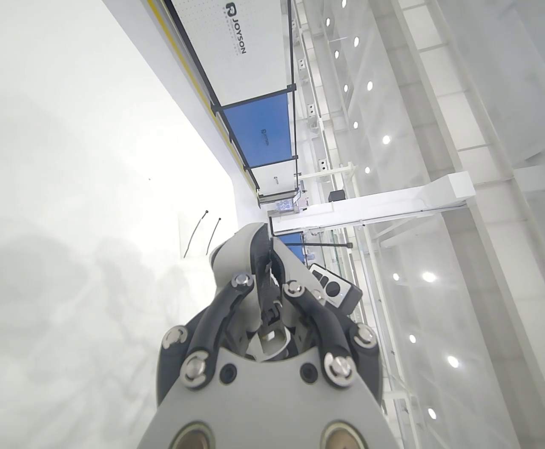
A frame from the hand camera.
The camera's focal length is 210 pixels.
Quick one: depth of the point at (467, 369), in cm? It's roughly 264.8 centimeters from the lens.
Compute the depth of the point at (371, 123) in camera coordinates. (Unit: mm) The camera is 4024 millimeters from the point at (371, 123).
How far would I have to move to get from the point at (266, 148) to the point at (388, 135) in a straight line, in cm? Straight line: 257.5 centimeters.
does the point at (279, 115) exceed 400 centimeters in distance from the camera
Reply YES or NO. NO
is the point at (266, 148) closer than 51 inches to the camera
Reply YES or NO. NO
